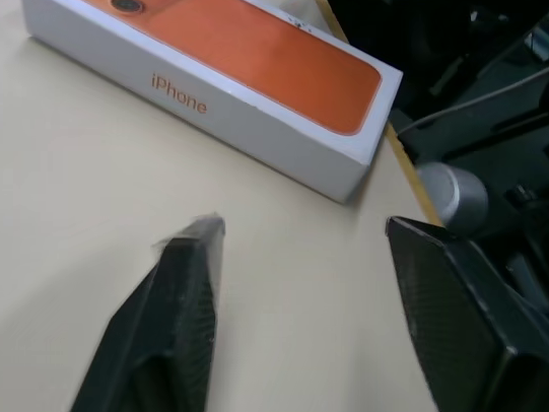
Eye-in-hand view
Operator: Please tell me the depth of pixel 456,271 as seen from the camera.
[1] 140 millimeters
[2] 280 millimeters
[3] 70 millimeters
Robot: 3
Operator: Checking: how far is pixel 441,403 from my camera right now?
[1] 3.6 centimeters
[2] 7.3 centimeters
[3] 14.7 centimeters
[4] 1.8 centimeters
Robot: 2
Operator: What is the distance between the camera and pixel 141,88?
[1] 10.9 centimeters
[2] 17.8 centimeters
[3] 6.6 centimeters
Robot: 2
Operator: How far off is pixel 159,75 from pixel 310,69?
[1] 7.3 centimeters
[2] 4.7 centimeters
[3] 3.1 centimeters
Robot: 1
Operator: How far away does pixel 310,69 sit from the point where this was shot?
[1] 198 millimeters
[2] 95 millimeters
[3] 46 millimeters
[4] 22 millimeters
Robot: 1
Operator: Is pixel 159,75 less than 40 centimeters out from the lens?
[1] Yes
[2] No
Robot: 1
